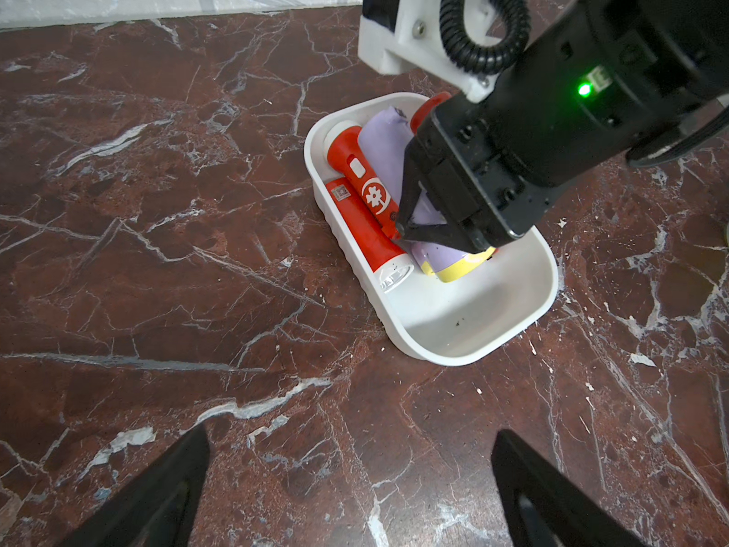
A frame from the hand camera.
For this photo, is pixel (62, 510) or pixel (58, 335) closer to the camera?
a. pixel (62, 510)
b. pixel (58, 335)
a
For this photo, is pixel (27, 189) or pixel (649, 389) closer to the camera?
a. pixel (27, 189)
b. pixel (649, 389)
a
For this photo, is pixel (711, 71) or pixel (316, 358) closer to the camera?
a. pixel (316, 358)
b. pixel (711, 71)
b
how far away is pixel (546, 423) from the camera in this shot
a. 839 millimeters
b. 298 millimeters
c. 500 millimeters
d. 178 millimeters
b
